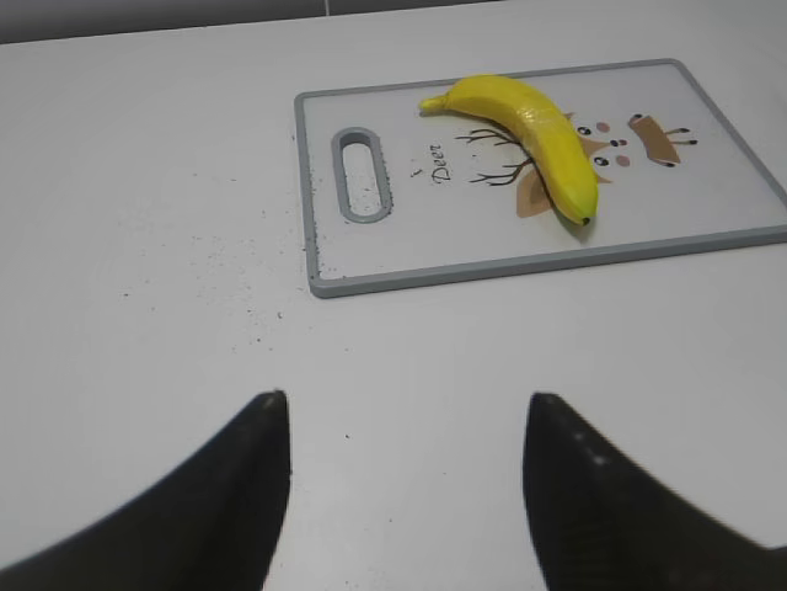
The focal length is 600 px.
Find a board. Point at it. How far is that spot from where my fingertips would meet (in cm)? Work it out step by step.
Where the fingertips would meet: pixel (407, 441), depth: about 12.0 cm
Board: pixel (406, 265), depth: about 42.1 cm
Forward = object depth - fingertip depth = 42.1 - 12.0 = 30.1 cm
Right of the fingertips: about 0.5 cm
Down from the fingertips: about -4.1 cm
Distance = sqrt(forward^2 + right^2 + down^2) = sqrt(30.1^2 + 0.5^2 + (-4.1)^2) = 30.4 cm
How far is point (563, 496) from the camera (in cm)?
9.6
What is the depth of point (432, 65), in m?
0.58
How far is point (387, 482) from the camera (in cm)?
33.1
